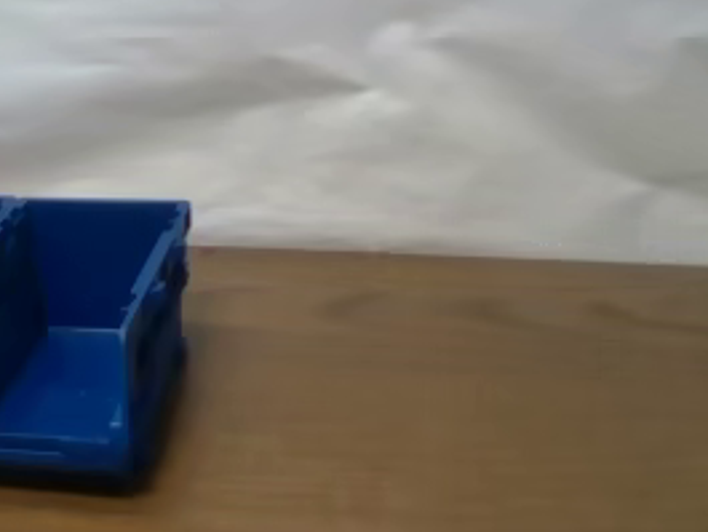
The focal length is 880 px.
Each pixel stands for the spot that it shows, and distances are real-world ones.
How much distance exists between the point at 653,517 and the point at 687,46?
31.4 cm

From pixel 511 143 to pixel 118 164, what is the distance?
261 millimetres

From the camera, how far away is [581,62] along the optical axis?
0.581 m

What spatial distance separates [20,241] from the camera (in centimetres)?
45.0

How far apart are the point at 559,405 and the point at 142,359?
22.0 cm

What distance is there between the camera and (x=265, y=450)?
41.0 centimetres

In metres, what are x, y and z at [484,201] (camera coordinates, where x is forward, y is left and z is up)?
(0.615, -0.084, 0.041)

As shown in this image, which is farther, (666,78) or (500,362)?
(666,78)

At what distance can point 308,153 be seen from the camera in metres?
0.598

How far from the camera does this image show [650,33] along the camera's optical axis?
1.890ft

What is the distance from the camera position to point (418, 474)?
1.320 feet

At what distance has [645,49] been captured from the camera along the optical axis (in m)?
0.580

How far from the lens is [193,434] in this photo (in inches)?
16.41

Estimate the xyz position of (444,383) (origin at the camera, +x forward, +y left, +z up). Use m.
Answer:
(0.479, -0.047, -0.064)

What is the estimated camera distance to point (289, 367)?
0.482 metres

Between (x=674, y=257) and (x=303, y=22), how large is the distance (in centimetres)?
29.8

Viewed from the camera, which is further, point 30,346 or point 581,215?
point 581,215

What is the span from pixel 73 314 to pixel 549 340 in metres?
0.275

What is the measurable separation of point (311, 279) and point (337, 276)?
0.019 m

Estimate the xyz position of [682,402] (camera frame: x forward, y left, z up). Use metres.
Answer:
(0.476, -0.166, -0.072)

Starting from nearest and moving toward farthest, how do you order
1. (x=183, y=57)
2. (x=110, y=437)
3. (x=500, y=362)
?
1. (x=110, y=437)
2. (x=500, y=362)
3. (x=183, y=57)

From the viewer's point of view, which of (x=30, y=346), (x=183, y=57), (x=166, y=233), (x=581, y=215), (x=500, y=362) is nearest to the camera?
(x=166, y=233)
